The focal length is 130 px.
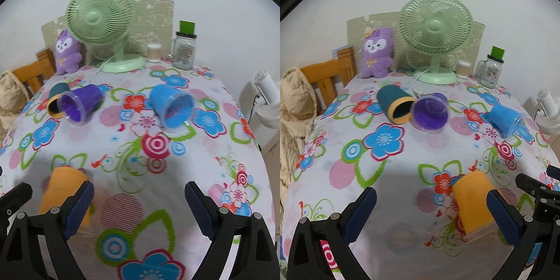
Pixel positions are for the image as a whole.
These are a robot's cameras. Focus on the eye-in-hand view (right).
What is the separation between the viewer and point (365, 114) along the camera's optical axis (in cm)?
31.1

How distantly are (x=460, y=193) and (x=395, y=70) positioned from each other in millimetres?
562

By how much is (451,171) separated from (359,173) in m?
0.16

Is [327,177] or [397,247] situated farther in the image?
[327,177]

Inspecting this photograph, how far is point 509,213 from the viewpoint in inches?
2.45

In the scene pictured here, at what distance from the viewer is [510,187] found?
19.2 centimetres

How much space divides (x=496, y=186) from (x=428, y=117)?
20.4 cm

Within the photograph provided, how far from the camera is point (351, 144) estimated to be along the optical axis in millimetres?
247

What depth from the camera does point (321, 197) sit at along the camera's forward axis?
0.546 ft

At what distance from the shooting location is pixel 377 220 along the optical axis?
156mm

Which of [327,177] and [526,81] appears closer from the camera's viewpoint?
[327,177]

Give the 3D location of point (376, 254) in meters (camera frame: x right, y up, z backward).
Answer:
(-0.063, -0.151, -0.121)

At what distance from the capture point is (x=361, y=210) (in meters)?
0.08

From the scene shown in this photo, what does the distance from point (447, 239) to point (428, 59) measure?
0.63 m

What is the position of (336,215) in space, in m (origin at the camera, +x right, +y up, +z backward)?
(-0.057, -0.048, -0.065)

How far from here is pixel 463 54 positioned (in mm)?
498

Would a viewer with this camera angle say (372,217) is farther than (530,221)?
Yes
